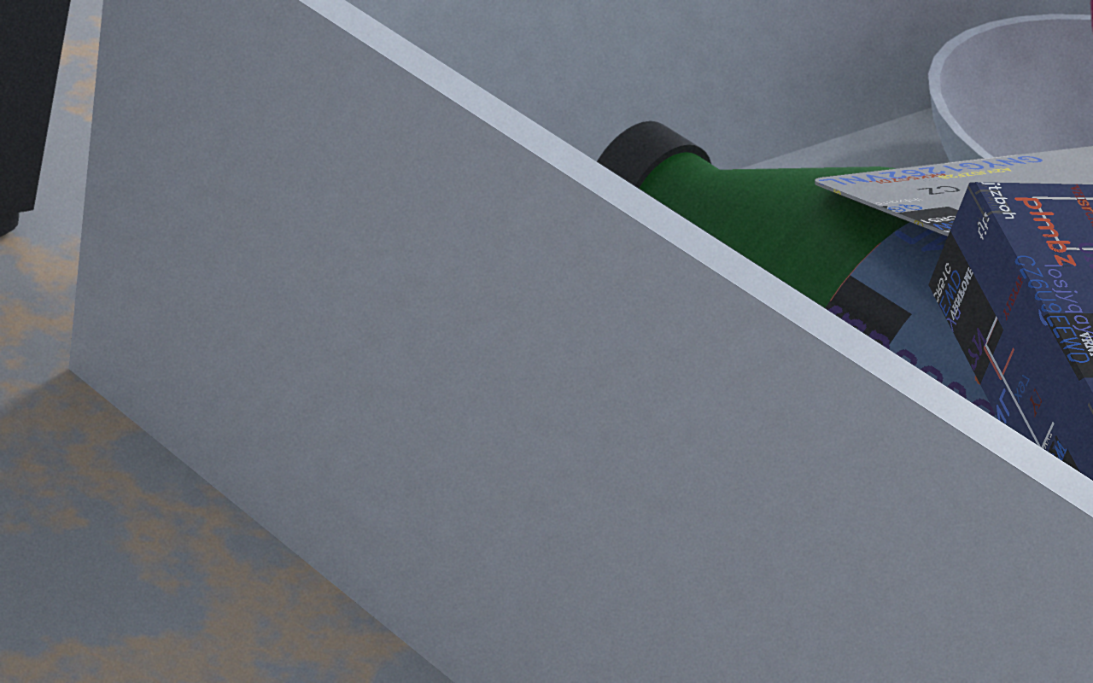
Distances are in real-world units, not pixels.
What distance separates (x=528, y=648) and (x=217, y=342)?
0.103m

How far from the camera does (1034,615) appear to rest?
1.670 feet

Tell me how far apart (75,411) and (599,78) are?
0.165 meters

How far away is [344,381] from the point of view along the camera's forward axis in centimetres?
63.0

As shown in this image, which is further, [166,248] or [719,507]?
[166,248]

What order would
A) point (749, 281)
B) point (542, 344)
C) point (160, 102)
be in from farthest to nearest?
point (160, 102) → point (542, 344) → point (749, 281)

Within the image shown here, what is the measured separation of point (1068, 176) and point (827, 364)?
17.8 cm

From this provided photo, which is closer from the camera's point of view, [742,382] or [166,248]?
[742,382]

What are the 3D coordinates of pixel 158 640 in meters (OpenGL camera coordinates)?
(-0.078, -0.060, -0.626)

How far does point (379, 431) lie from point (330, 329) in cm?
2.3

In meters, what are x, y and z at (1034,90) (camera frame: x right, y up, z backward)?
(0.135, 0.069, -0.861)

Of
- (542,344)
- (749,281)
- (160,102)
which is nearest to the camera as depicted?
(749,281)

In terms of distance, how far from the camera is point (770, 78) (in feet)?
2.706

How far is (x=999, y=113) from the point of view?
85.1cm

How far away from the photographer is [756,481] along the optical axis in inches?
21.63

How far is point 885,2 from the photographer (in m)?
0.845

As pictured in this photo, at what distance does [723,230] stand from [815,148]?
0.529 ft

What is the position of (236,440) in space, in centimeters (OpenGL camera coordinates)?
(-6.6, -2.1, -66.4)

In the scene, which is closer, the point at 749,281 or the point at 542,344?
the point at 749,281

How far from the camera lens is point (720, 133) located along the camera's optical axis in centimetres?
82.1

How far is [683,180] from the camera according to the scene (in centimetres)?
72.4

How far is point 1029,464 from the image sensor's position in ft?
1.658
